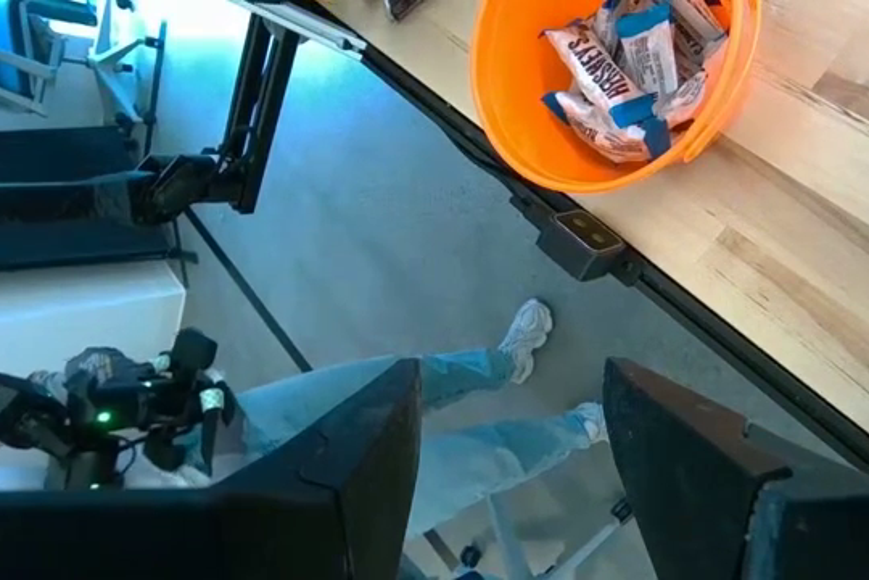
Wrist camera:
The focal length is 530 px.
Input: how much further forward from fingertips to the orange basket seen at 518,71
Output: Estimated 0.262 metres.
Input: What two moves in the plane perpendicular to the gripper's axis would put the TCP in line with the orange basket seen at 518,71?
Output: Move 0.019 metres right and 0.069 metres up.
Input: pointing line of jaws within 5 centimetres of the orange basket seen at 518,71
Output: no
